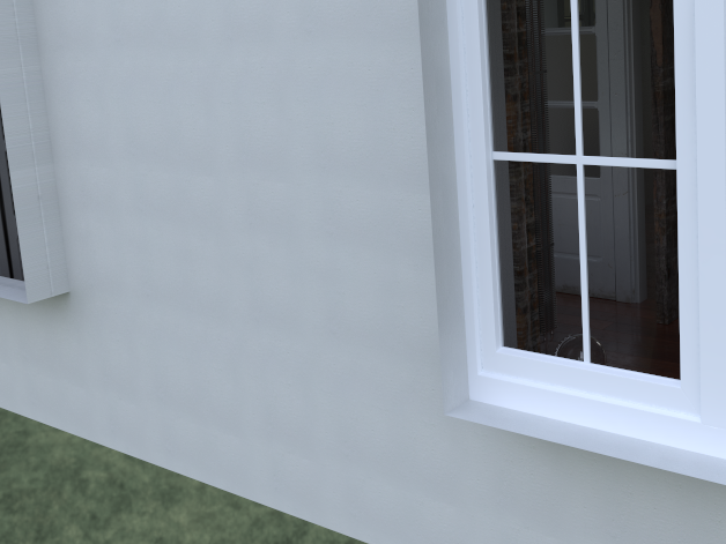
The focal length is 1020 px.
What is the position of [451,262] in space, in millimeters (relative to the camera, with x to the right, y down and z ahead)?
(249, -26, 2878)

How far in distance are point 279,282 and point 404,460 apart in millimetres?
754

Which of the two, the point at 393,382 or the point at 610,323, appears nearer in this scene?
the point at 393,382

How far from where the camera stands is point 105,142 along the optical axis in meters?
4.12

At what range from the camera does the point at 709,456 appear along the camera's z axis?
255 centimetres

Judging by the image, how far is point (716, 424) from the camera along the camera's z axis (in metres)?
2.52

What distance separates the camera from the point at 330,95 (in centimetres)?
327

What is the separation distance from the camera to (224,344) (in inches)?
155

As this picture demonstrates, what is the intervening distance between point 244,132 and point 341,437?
1.12 meters

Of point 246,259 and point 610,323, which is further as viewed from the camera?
point 610,323

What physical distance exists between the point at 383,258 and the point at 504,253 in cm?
128

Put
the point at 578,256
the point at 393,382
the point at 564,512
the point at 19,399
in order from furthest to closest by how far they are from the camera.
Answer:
the point at 578,256
the point at 19,399
the point at 393,382
the point at 564,512

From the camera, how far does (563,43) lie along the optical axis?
231 inches

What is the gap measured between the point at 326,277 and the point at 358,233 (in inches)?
9.1

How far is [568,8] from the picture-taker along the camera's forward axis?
19.0ft

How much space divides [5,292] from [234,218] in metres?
1.46

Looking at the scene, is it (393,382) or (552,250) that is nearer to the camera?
(393,382)

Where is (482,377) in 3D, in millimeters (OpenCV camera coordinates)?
(344, 301, 2969)

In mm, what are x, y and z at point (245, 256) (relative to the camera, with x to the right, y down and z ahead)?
(-425, -56, 3731)

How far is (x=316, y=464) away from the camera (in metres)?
3.75

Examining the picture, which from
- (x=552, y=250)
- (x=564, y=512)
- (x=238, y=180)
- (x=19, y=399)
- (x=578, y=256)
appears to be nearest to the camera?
(x=564, y=512)

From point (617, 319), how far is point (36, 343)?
3079mm

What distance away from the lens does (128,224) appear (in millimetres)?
4156
